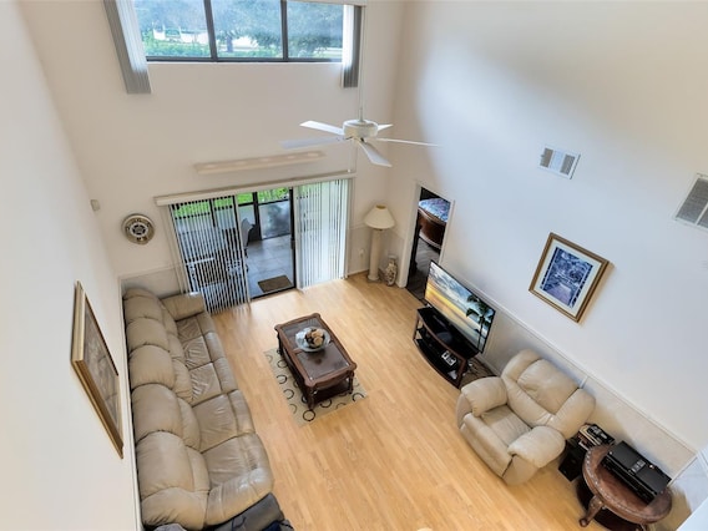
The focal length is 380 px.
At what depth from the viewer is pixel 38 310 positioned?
1680mm

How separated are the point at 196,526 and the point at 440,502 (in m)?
2.36

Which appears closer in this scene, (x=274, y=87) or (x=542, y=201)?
(x=542, y=201)

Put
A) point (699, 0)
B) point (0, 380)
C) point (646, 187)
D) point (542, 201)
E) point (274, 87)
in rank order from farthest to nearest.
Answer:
1. point (274, 87)
2. point (542, 201)
3. point (646, 187)
4. point (699, 0)
5. point (0, 380)

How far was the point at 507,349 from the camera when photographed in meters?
5.03

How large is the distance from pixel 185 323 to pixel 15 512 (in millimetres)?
4440

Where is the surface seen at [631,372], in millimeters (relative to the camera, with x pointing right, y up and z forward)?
(2721, -1046, 3739)

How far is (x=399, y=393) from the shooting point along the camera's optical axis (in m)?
5.01

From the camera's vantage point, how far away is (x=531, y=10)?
376 centimetres

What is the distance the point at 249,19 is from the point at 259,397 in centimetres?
462

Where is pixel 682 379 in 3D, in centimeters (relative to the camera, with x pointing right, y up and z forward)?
(289, -100, 336)

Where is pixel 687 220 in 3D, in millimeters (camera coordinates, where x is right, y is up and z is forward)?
(2678, 366, 3068)

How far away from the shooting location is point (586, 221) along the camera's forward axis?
376cm

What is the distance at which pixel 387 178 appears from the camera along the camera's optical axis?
652 centimetres

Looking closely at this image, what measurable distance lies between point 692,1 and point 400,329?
4.72m

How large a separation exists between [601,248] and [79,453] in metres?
4.32

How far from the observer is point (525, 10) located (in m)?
3.82

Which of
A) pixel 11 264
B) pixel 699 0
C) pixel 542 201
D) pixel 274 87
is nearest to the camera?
pixel 11 264

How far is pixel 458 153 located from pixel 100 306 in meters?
4.43

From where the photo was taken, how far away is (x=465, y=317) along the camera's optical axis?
5148 mm

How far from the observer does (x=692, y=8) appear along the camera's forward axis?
276 centimetres

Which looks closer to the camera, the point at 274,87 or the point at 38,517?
the point at 38,517

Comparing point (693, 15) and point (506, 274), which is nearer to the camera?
point (693, 15)
